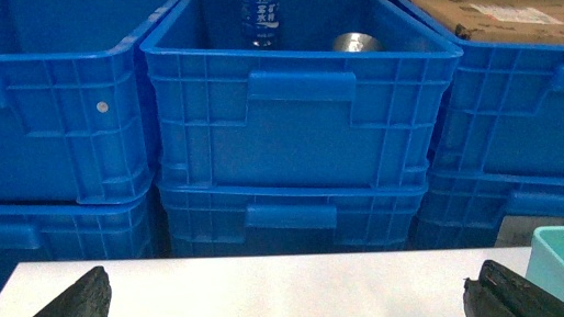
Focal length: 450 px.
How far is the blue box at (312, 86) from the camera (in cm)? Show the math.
Physical size ≈ 29.3 cm
Opposite edges: (154, 86), (447, 86)
Apparent size = 447 - 154 = 293 px
Depth = focal length × physical size / apparent size = 450 × 29.3 / 293 = 45.0 cm
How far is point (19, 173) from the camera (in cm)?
45.3
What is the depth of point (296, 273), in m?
0.459
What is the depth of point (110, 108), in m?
0.418
